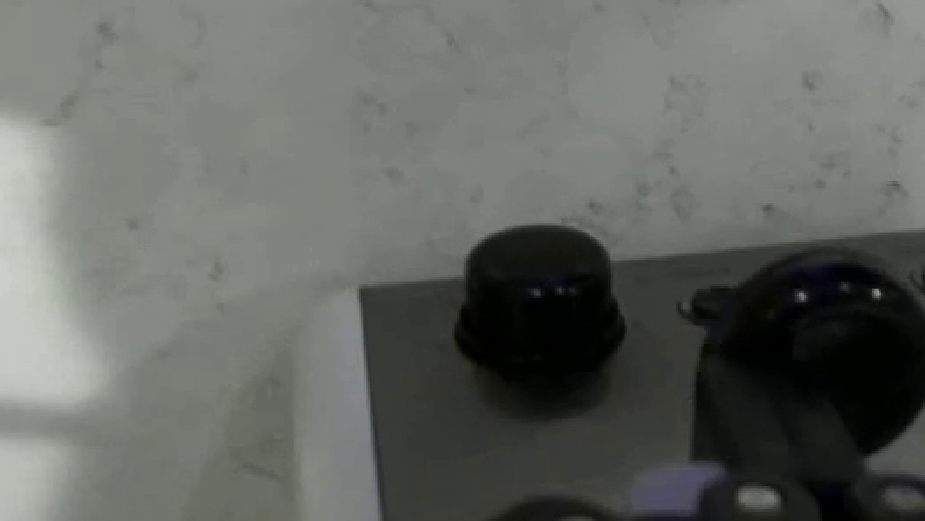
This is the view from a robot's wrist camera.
distance camera to the dark round knob near x=543, y=321 ... 21 cm
